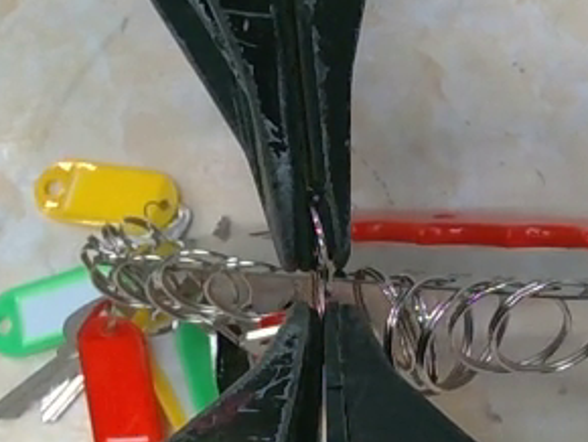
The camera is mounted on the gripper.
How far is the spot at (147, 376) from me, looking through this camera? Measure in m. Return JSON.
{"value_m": 0.234}
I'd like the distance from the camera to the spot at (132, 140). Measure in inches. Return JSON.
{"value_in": 10.8}
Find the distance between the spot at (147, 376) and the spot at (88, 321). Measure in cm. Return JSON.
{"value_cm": 2.4}
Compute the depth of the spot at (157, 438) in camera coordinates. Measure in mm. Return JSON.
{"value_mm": 232}
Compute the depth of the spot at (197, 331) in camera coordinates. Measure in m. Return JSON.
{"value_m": 0.239}
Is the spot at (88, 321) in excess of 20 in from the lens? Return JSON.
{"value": false}
